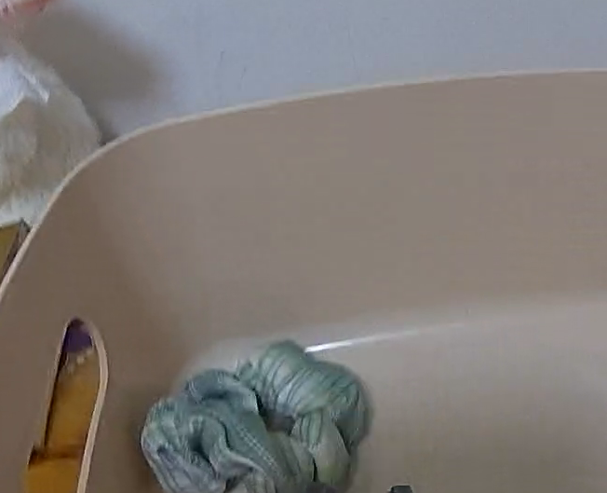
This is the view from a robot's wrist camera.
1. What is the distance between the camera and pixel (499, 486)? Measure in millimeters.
The camera sees pixel (499, 486) at a depth of 242 millimeters.
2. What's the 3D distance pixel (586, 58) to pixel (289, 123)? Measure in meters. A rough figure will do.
From pixel (586, 58) to pixel (289, 123) it is 0.32 meters.
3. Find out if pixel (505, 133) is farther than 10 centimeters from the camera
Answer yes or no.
Yes.
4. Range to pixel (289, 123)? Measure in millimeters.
Relative to the camera, pixel (289, 123) sits at a depth of 249 millimeters.
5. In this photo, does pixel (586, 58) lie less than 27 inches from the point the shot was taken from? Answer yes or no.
Yes.
